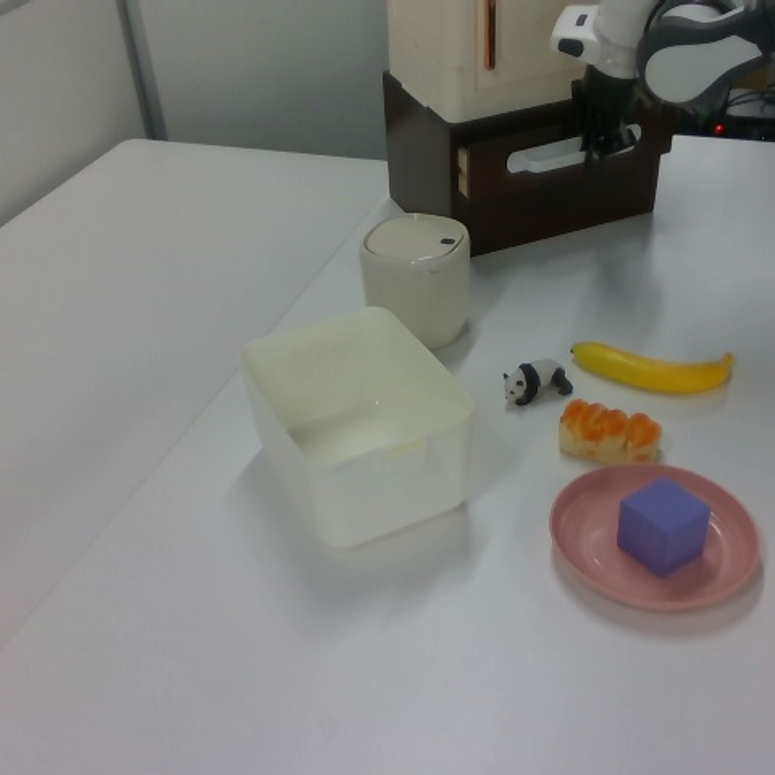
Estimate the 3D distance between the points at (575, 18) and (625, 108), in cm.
13.0
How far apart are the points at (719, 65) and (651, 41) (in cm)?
7.9
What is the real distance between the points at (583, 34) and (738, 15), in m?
0.229
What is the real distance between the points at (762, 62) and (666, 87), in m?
0.101
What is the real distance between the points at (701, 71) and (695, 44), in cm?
2.9
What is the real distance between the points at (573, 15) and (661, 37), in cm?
19.6
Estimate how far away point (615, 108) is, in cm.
124.7
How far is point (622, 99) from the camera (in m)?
1.233
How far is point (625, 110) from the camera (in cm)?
125.3
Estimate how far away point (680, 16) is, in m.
1.044
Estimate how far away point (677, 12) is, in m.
1.054
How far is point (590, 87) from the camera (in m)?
1.244
